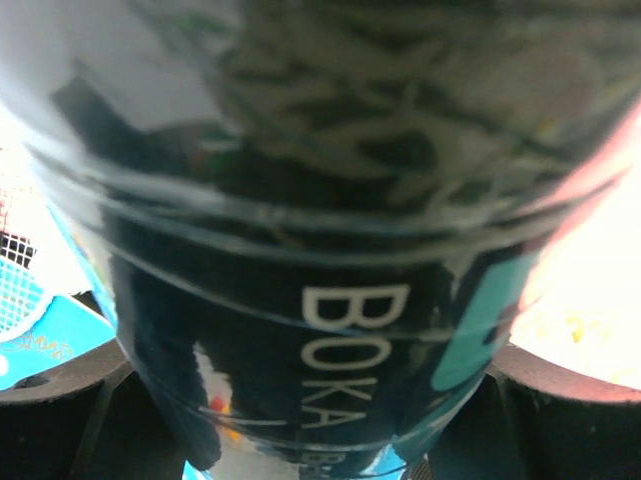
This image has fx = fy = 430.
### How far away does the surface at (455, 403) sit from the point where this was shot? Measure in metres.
0.08m

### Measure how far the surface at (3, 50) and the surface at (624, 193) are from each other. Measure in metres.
0.27m

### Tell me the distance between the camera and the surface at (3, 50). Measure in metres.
0.04m

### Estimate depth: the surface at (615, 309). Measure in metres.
0.24m

